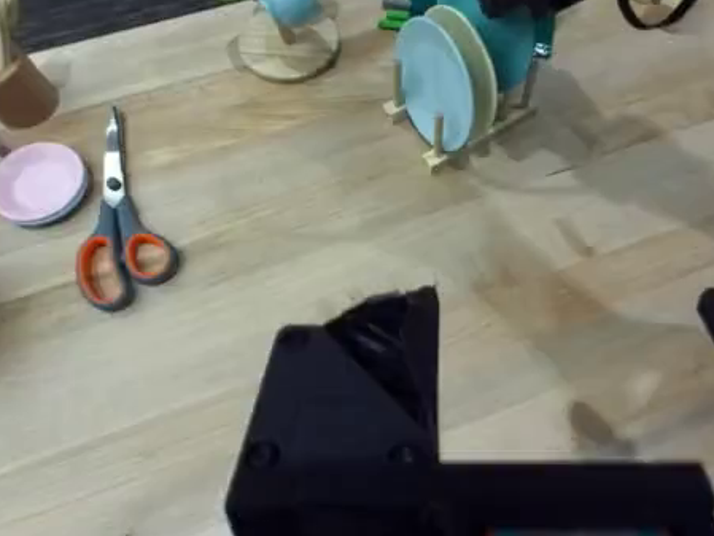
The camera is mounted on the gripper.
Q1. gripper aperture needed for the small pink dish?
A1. 7.9 centimeters

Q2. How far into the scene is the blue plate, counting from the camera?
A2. 46.8 centimeters

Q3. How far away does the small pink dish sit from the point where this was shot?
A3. 51.2 centimeters

